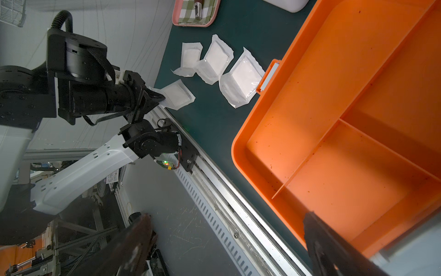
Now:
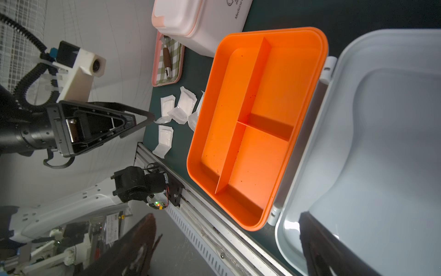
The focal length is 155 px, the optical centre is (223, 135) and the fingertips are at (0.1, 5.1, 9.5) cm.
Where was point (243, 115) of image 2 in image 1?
[348, 110]
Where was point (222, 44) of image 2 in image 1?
out of view
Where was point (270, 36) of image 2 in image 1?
out of view
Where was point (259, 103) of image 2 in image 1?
[375, 98]
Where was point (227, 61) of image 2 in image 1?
[326, 16]
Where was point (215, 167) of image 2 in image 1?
[269, 160]
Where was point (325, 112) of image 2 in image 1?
out of view
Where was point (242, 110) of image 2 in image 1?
[351, 105]
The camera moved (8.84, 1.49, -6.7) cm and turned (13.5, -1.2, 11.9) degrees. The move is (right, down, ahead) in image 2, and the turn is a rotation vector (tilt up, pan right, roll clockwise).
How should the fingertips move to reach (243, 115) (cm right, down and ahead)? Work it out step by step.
Same point in image 1: (348, 110)
Lens distortion: small
Without the rotation = (348, 110) rotated by (-13.5, 1.2, -11.9) degrees = (346, 121)
Parallax in x = 346 − 243 = 103 px
Pixels from centre = 346 − 223 = 123 px
Depth = (focal length × move right − pixels from centre × move ahead) / parallax = (155 × 8.84 − 123 × (-6.7)) / 103 = (1370.2 − (-824.1)) / 103 = 2194.3 / 103 = 21.3 cm
Right of the camera ≈ 2.8 cm
Down from the camera ≈ -2.6 cm
Offset = (right, down, depth) − fingertips = (2.8, -2.6, 21.3) − (0.1, 5.1, 9.5) = (2.7, -7.7, 11.8) cm
Is that point where the fingertips would close? no
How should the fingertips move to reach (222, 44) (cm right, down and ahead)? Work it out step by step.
Same point in image 1: out of view, so can't triangulate
Depth ≈ 24.3 cm
Right of the camera ≈ -0.2 cm
Down from the camera ≈ -13.2 cm
Offset = (right, down, depth) − fingertips = (-0.2, -13.2, 24.3) − (0.1, 5.1, 9.5) = (-0.3, -18.3, 14.8) cm
Is that point where the fingertips would close? no
